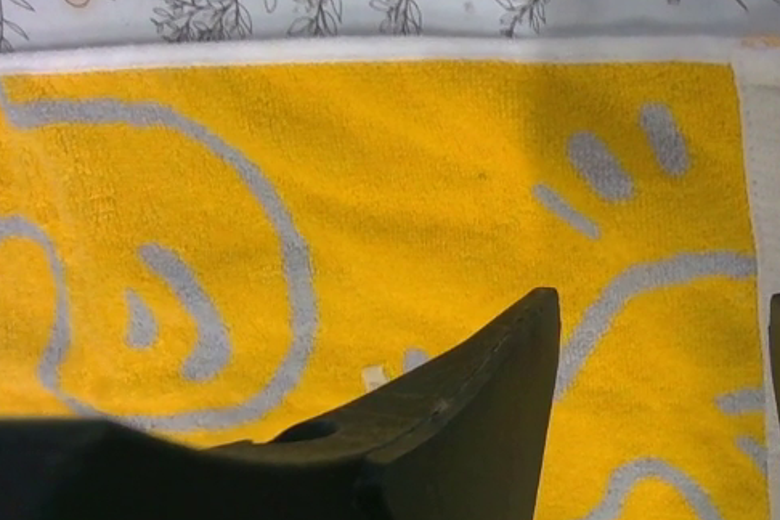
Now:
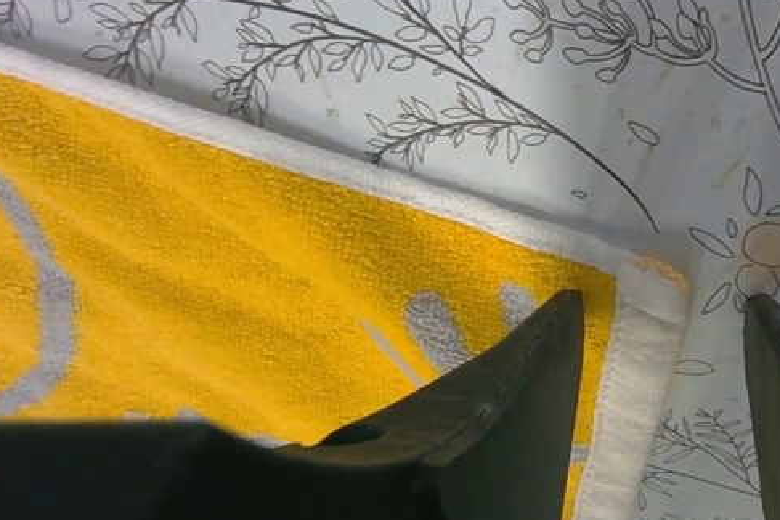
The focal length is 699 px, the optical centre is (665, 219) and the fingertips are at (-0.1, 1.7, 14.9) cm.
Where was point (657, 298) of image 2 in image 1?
[770, 68]
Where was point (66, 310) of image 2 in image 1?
[306, 275]
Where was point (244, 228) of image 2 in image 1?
[424, 136]
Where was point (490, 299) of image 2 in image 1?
[632, 128]
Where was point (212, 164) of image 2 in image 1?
[396, 76]
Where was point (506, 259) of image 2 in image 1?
[636, 80]
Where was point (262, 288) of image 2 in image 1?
[450, 192]
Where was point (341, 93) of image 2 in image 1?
out of view
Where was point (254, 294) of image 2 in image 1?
[444, 202]
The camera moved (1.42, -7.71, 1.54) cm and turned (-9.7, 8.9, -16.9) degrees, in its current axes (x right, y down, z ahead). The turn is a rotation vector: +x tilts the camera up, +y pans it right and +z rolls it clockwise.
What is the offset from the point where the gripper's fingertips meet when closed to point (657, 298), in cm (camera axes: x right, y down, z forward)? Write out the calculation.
Same point in image 1: (770, 68)
Lens distortion: small
With the camera's turn undone = (770, 68) rotated by (9.7, -8.9, 16.9) degrees = (723, -34)
Shift in y = -34 − 298 = -332 px
Pixels from centre = -34 − 219 = -253 px
Depth = (focal length × move down − pixels from centre × move ahead) ÷ shift = (699 × (-7.71) − (-253) × 1.54) ÷ (-332) = (-5389.29 − (-389.62)) ÷ (-332) = -4999.67 ÷ (-332) = 15.1 cm
Right of the camera = (x − centre x) × depth ÷ focal length = (657 − 665) × 15.1 ÷ 699 = -0.2 cm
Down from the camera = (y − centre y) × depth ÷ focal length = (298 − 219) × 15.1 ÷ 699 = 1.7 cm
From the fingertips = (right, down, depth) − fingertips = (-0.2, 1.7, 15.1) − (-0.1, 1.7, 14.9) = (-0.1, 0.0, 0.2) cm
Between the fingers? yes
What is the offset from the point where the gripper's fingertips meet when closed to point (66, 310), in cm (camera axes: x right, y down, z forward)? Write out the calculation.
Same point in image 1: (306, 275)
Lens distortion: small
With the camera's turn undone = (306, 275) rotated by (9.7, -8.9, 16.9) degrees = (168, 21)
Shift in y = 21 − 310 = -289 px
Pixels from centre = 21 − 219 = -198 px
Depth = (focal length × move down − pixels from centre × move ahead) ÷ shift = (699 × (-7.71) − (-198) × 1.54) ÷ (-289) = (-5389.29 − (-304.92)) ÷ (-289) = -5084.37 ÷ (-289) = 17.6 cm
Right of the camera ≈ -15.3 cm
Down from the camera ≈ 2.3 cm
From the fingertips = (right, down, depth) − fingertips = (-15.3, 2.3, 17.6) − (-0.1, 1.7, 14.9) = (-15.2, 0.6, 2.7) cm
Between the fingers? no
